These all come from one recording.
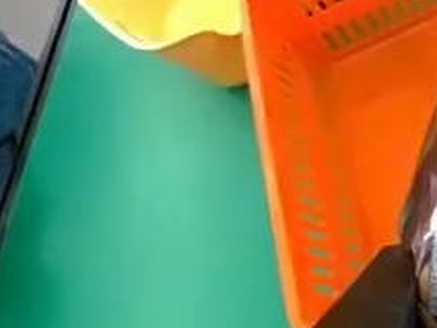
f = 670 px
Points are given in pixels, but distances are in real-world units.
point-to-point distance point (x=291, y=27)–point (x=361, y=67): 3.8 cm
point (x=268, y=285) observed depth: 29.5 cm
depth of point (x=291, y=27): 29.0 cm
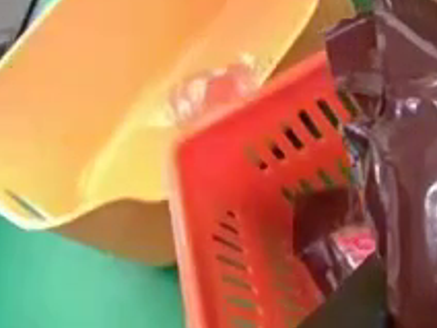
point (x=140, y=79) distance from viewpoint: 31.6 cm
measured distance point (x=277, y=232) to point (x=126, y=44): 12.4 cm
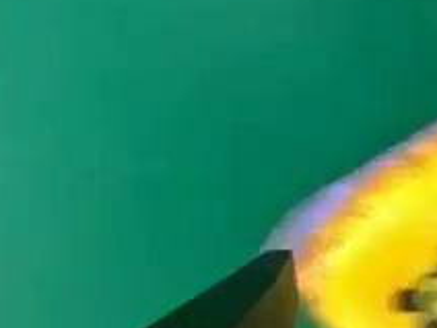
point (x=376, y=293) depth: 12.0 cm
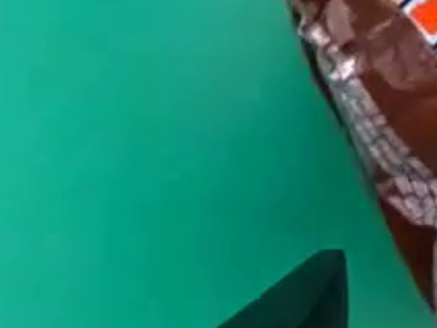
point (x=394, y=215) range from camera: 9.4 cm
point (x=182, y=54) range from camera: 11.9 cm
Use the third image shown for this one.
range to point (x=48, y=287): 13.9 cm
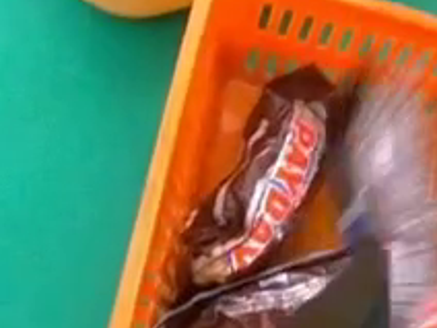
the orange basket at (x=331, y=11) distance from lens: 21.2 cm
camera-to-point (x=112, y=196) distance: 24.4 cm
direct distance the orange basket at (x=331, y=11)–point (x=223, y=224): 7.5 cm
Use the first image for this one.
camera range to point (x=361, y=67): 30.2 cm
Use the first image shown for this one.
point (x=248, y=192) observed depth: 32.2 cm
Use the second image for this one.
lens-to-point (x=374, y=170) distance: 8.4 cm
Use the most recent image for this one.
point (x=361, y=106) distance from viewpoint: 23.6 cm
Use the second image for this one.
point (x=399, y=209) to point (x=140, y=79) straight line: 24.6 cm
